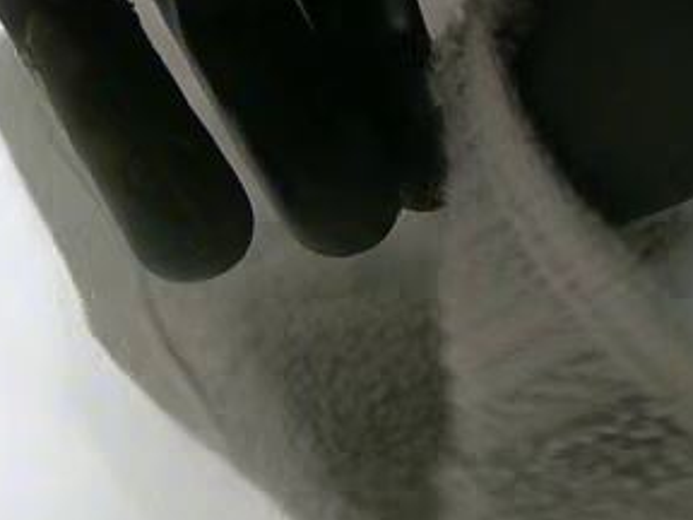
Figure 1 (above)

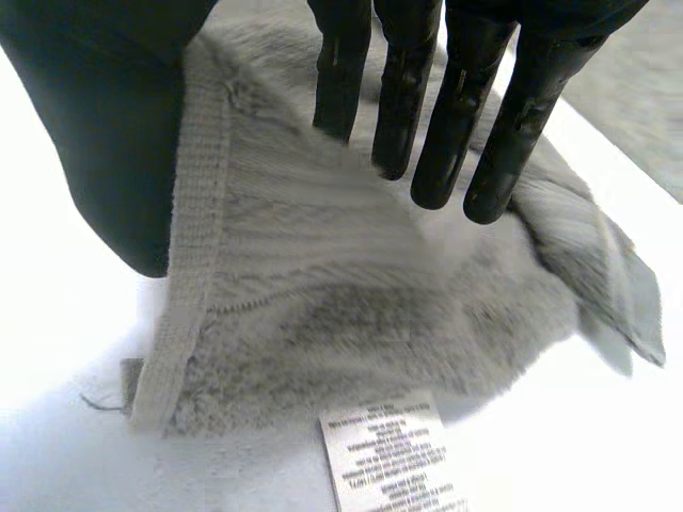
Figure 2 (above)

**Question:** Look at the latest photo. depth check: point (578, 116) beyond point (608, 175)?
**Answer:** Yep

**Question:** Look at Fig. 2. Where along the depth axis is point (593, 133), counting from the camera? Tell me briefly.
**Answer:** Point (593, 133) sits 521 mm from the camera.

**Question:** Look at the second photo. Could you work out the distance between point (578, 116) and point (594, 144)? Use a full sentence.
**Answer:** A string stretched from point (578, 116) to point (594, 144) would measure 80 mm.

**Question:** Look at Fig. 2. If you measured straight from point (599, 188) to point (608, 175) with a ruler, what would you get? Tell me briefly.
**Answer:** From point (599, 188) to point (608, 175) it is 59 mm.

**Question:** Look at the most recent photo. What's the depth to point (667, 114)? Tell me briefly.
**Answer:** Point (667, 114) lies at roughly 492 mm from the camera.

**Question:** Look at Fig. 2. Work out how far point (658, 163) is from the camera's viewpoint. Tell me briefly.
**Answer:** The z-distance from the camera to point (658, 163) is 508 mm.

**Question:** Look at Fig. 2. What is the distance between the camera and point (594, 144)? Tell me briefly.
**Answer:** By my estimate, point (594, 144) is 486 mm from the camera.

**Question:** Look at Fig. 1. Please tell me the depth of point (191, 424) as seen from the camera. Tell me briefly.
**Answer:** The distance from the camera to point (191, 424) is 228 mm.

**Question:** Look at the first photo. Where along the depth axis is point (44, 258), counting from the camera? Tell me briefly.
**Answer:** The camera is separated from point (44, 258) by 309 mm.

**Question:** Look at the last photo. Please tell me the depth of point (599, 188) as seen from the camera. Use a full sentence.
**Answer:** Seen from the camera, point (599, 188) lies at a depth of 387 mm.

